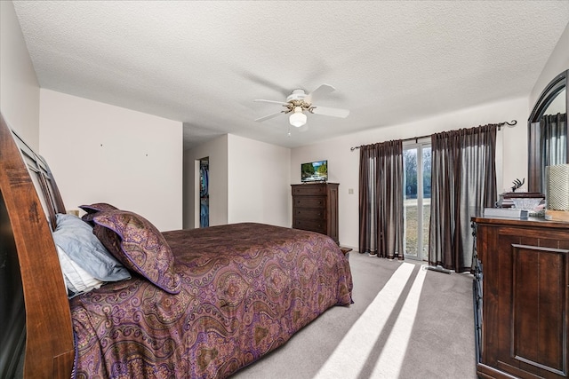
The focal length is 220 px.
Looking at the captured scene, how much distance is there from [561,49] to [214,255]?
3.19 metres

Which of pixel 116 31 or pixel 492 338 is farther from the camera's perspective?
pixel 116 31

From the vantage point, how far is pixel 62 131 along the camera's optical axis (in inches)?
113

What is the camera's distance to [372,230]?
4.38 metres

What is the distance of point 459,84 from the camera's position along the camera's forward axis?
2.63 meters

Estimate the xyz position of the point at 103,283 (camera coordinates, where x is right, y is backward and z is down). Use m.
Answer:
(-0.92, -1.14, 0.48)

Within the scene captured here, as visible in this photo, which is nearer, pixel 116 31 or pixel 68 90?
pixel 116 31

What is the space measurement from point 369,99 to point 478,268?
2.26m

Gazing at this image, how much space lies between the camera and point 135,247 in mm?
1126

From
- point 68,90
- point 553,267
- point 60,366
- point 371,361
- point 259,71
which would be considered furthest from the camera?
point 68,90

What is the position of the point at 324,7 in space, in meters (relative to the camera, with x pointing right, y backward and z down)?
(0.28, -1.53, -1.24)

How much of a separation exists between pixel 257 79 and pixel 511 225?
8.02 ft

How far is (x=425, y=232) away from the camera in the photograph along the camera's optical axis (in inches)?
156

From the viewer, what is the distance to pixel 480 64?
2203mm

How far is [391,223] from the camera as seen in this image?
4121mm

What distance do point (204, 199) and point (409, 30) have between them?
17.2 feet

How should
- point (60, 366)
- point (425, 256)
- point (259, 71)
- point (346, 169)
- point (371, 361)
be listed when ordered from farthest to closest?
point (346, 169)
point (425, 256)
point (259, 71)
point (371, 361)
point (60, 366)

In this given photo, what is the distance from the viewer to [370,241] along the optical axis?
4.43 metres

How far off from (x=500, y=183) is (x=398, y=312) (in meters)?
2.52

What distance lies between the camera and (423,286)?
2.87 metres

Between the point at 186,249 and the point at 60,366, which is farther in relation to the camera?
the point at 186,249

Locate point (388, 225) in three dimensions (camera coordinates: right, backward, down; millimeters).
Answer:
(1917, -4164, 658)

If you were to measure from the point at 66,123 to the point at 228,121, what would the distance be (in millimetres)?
2135
